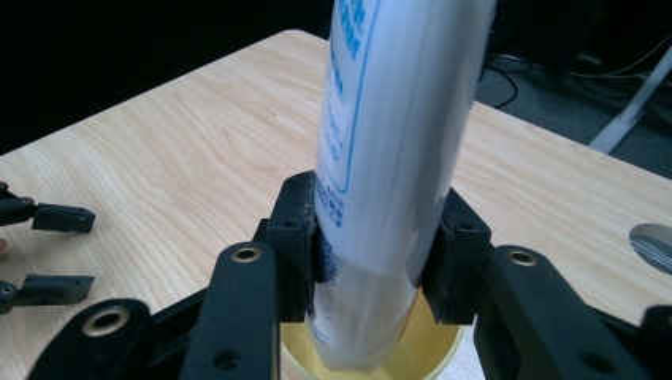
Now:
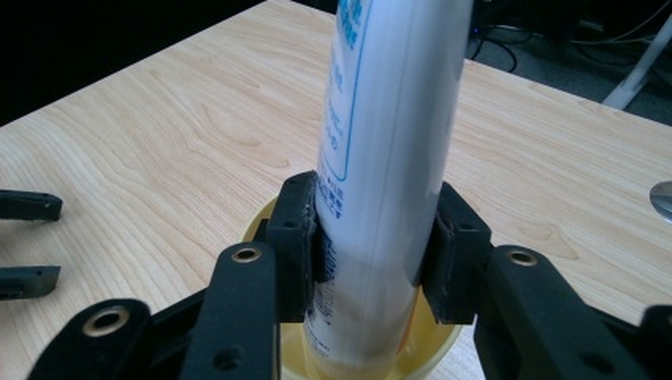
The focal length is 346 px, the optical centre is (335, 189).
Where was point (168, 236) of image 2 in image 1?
[191, 253]
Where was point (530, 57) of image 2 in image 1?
[530, 87]
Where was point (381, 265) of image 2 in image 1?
moved
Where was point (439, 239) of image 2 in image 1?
on the gripper
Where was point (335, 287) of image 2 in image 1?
moved
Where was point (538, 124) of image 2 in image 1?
[531, 163]
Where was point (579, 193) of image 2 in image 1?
[566, 231]
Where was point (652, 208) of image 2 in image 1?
[630, 247]
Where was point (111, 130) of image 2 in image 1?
[138, 149]
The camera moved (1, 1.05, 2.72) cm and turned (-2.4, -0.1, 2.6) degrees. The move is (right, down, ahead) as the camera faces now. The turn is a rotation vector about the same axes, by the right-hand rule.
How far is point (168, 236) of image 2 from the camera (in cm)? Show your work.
Match in image 1: (191, 253)
Lens distortion: small
Corrected for the turn = (191, 253) rotated by (2.4, 0.1, -2.6) degrees = (195, 244)
Disparity in x = 195 - 168 = 27 px
Pixels from centre = 195 - 335 = -140 px
Depth = (focal length · move right - pixels from centre · move ahead) / disparity = (346 · 1 - (-140) · 2.72) / 27 = (346 - (-380.8)) / 27 = 726.8 / 27 = 26.9 cm
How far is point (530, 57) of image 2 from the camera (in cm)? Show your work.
Match in image 1: (530, 87)
Lens distortion: small
Corrected for the turn = (530, 87) rotated by (2.4, 0.1, -2.6) degrees = (528, 62)
Disparity in y = 62 - 57 = 5 px, too small to triangulate
Depth ≈ 153.8 cm
